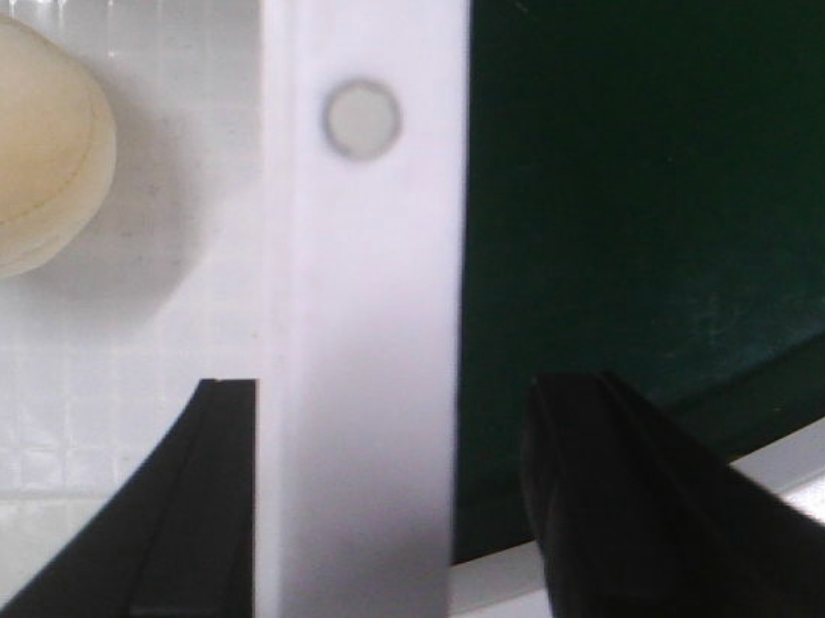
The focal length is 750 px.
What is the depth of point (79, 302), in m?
0.281
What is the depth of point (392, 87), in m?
0.060
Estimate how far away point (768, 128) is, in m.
0.283
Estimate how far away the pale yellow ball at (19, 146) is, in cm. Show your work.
Actual size ≈ 7.7 cm
Opposite edges: (19, 23), (19, 274)
Size in the image = 274 - 23 = 251 px
Distance from the camera = focal length · actual size / size in the image = 750 · 7.7 / 251 = 23.0 cm
